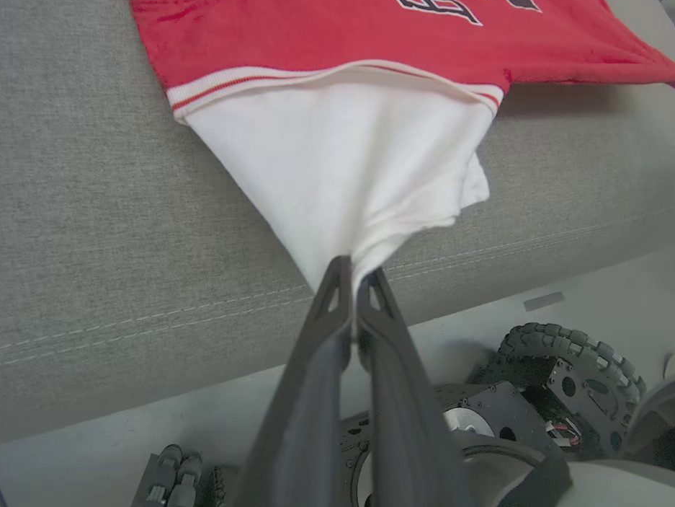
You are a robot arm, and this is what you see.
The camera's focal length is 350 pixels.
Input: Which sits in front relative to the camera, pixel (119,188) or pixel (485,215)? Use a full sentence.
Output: In the comparison between pixel (119,188) and pixel (485,215), the closer to the camera is pixel (119,188).
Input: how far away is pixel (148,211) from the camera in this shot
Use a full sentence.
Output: From the look of it, pixel (148,211) is 15.9 centimeters from the camera.
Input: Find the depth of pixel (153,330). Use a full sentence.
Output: The camera is separated from pixel (153,330) by 16.3 centimeters.
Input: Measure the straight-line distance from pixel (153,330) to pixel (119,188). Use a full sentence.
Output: Pixel (119,188) lies at a distance from pixel (153,330) of about 6.6 centimeters.
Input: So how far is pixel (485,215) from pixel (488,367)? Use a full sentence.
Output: The actual distance between pixel (485,215) and pixel (488,367) is close to 40.2 centimeters.
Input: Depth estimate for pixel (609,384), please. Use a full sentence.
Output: The camera sees pixel (609,384) at a depth of 45.8 centimeters.
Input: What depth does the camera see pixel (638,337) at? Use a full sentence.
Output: From the look of it, pixel (638,337) is 77.6 centimeters from the camera.
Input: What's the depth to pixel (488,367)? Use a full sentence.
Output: Pixel (488,367) lies at roughly 55.7 centimeters from the camera.
